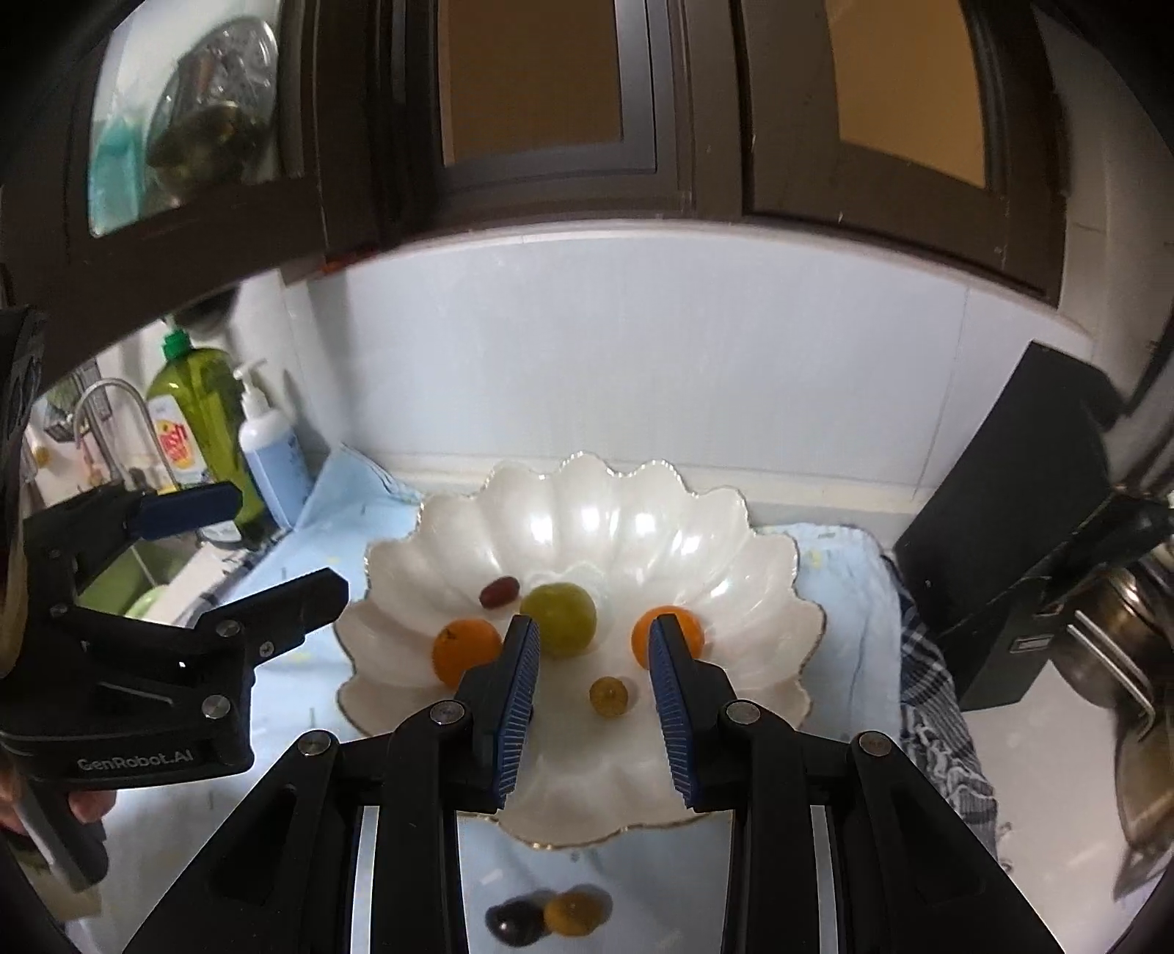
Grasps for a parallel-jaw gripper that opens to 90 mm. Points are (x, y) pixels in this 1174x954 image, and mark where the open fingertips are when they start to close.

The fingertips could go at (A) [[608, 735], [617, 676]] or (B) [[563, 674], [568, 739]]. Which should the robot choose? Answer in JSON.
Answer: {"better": "A", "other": "misses"}

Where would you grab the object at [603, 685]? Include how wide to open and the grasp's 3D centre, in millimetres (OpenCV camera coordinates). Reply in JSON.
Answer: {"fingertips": [[573, 706], [645, 702]], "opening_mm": 41, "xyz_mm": [9, 115, 244]}

